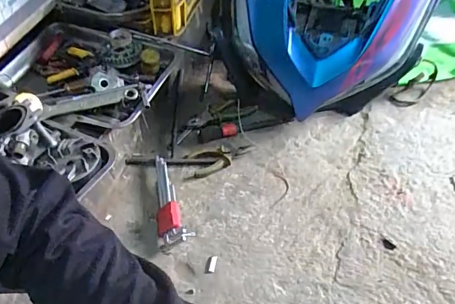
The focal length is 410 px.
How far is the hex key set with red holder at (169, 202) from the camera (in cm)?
80.5
